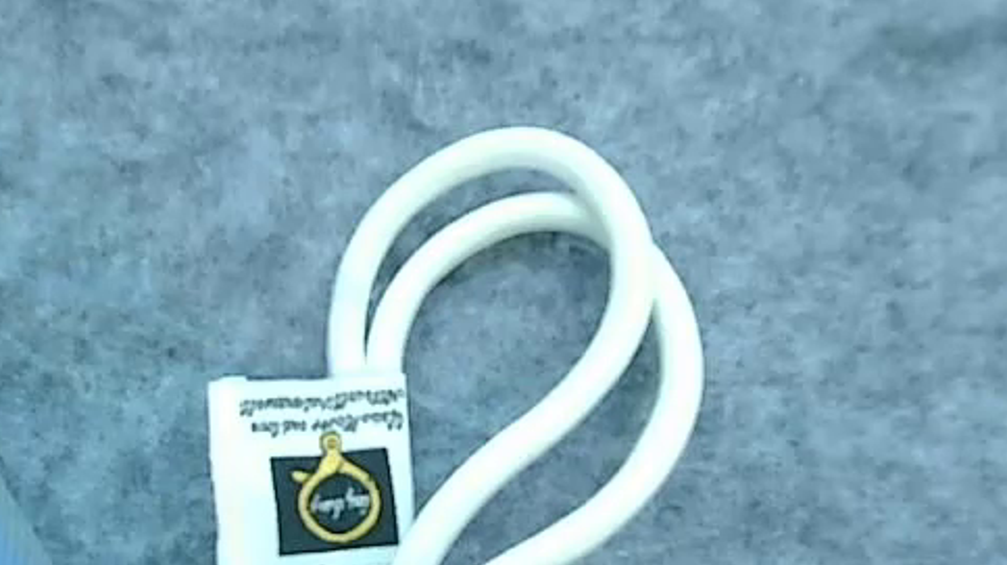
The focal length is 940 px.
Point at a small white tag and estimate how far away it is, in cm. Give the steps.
Pixel: (309, 453)
Edge pixels: (213, 480), (411, 473)
Apparent size = sqrt((411 - 213)^2 + (480 - 473)^2) = 198 px
Physical size: about 2.9 cm
Depth = focal length * physical size / apparent size = 940 * 2.9 / 198 = 13.8 cm
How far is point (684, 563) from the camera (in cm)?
13.4
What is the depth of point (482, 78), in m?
0.15
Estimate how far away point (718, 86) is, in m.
0.14
